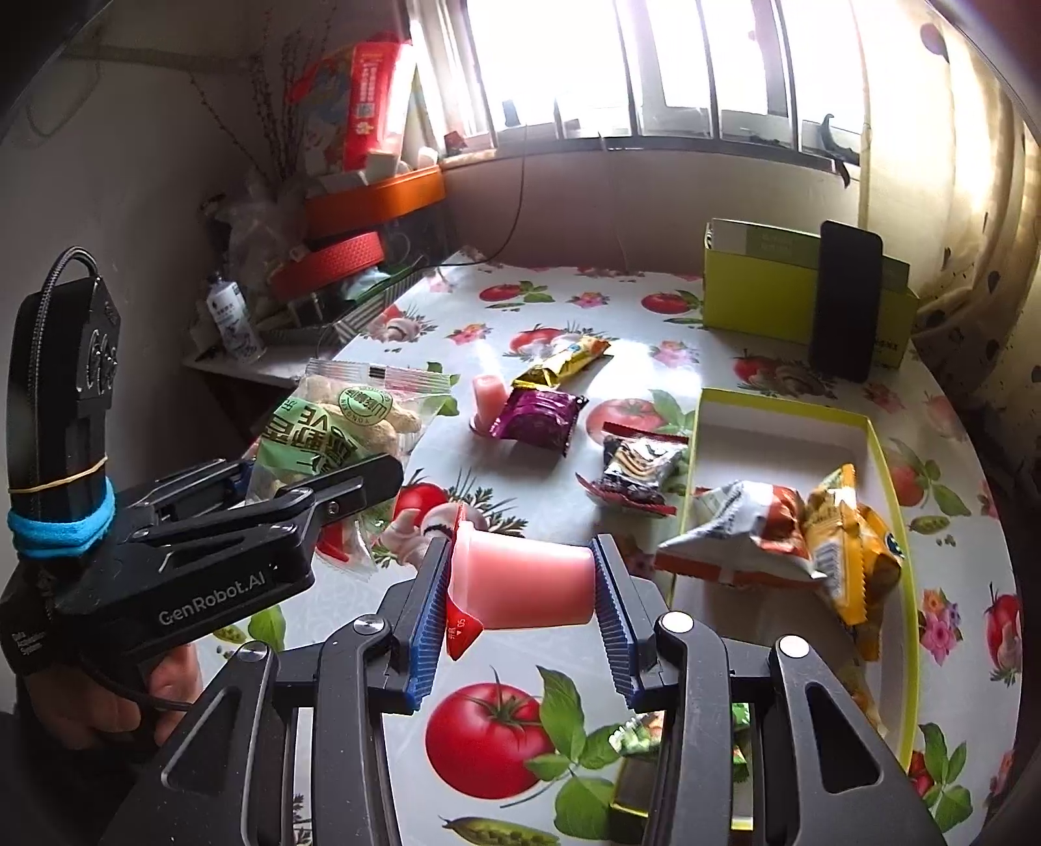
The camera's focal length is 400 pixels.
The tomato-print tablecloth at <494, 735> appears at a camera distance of 167 mm.
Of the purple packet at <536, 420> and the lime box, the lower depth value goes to the purple packet.
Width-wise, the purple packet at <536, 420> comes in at 60 mm.
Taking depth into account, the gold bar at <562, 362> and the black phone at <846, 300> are 310 mm apart.
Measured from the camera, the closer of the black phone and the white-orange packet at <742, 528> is the white-orange packet.
